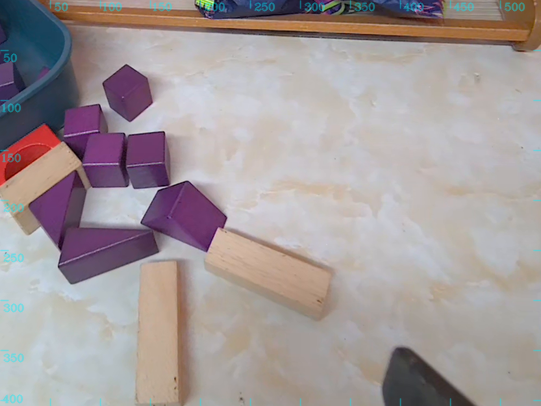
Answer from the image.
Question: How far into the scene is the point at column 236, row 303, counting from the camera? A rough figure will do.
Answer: 29 cm

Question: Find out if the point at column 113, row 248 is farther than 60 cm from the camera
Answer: no

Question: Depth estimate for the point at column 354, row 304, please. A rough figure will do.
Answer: 30 cm

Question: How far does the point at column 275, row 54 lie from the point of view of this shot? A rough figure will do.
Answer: 41 cm

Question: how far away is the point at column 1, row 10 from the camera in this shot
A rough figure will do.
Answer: 40 cm

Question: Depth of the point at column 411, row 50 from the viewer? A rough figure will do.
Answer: 42 cm

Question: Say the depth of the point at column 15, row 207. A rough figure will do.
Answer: 28 cm

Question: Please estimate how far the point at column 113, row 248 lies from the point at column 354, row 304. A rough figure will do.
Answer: 15 cm

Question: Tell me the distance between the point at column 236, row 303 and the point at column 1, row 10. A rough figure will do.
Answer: 38 cm

